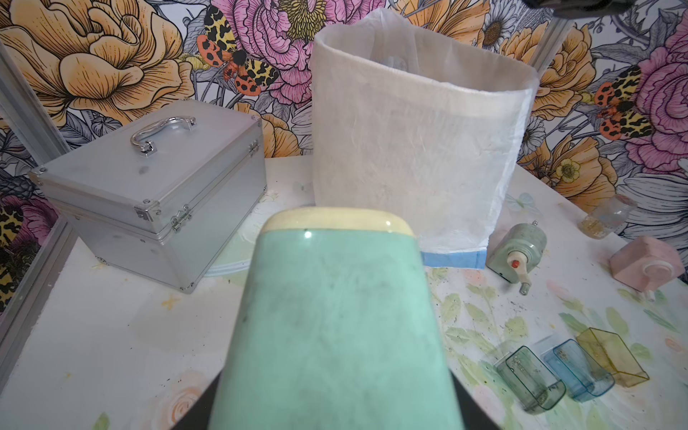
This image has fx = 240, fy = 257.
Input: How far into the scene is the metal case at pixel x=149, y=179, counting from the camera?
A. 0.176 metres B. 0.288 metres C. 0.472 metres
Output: B
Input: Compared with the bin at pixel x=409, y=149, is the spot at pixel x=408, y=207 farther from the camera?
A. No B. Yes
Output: B
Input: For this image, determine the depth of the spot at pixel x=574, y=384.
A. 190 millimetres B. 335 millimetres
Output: B
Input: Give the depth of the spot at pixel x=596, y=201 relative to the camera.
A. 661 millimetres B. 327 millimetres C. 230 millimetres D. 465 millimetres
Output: A
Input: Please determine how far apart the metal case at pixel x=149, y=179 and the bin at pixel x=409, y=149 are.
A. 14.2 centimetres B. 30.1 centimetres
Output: B
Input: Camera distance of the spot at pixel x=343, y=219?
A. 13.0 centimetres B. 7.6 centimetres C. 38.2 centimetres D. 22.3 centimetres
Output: B
